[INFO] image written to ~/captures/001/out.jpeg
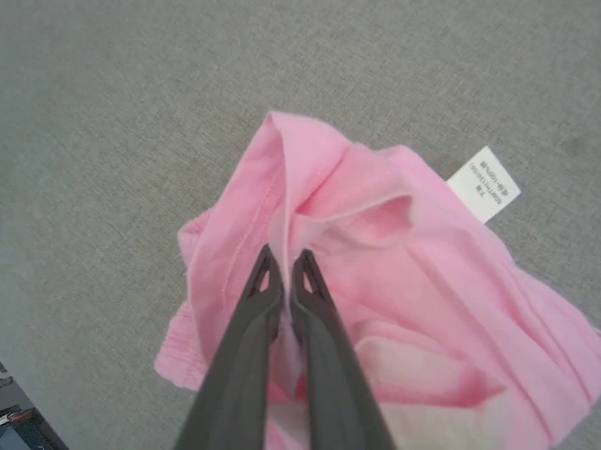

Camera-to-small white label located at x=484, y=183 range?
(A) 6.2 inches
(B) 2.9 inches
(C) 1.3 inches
(A) 6.2 inches
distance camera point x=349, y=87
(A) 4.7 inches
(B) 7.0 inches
(B) 7.0 inches
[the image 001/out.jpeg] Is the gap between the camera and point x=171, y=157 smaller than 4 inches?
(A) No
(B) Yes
(A) No
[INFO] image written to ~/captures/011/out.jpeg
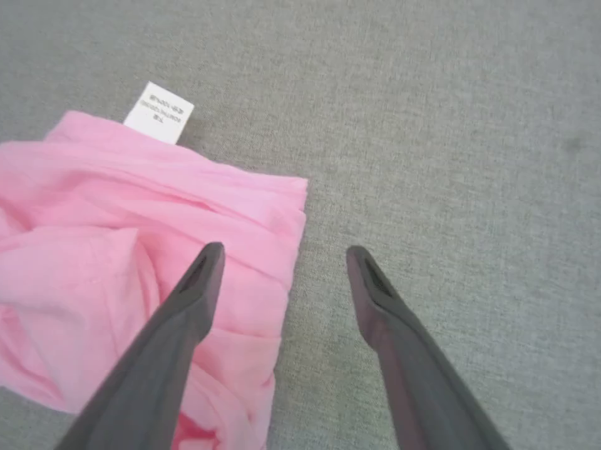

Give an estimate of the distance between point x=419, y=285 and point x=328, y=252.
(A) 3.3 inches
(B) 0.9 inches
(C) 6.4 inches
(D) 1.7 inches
(D) 1.7 inches
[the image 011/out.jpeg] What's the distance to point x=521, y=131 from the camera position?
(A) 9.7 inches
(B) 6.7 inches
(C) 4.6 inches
(B) 6.7 inches
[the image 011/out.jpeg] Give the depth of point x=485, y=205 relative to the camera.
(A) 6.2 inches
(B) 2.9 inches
(A) 6.2 inches
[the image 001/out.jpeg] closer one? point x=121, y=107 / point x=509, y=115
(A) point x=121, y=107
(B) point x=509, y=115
(B) point x=509, y=115
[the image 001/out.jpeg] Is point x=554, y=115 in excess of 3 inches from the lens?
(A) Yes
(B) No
(A) Yes
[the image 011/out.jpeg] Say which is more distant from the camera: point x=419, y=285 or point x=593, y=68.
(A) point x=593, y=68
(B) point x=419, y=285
(A) point x=593, y=68
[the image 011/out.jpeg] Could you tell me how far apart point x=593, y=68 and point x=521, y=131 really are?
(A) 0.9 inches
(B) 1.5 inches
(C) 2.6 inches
(C) 2.6 inches
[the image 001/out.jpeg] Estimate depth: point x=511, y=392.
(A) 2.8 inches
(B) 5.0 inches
(B) 5.0 inches
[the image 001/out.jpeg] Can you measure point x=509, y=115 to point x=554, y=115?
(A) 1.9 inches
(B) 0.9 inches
(B) 0.9 inches
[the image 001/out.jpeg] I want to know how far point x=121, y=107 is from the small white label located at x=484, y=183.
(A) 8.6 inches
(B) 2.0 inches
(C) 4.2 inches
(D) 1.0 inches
(A) 8.6 inches
